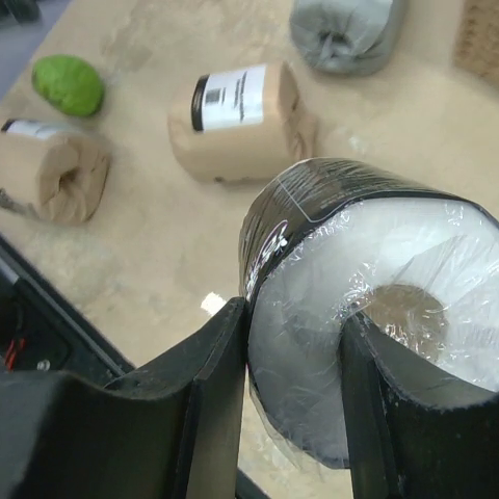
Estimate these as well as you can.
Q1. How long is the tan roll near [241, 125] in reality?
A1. 14.4cm

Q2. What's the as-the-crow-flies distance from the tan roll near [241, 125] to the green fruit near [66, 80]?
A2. 27.1cm

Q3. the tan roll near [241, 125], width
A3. 10.0cm

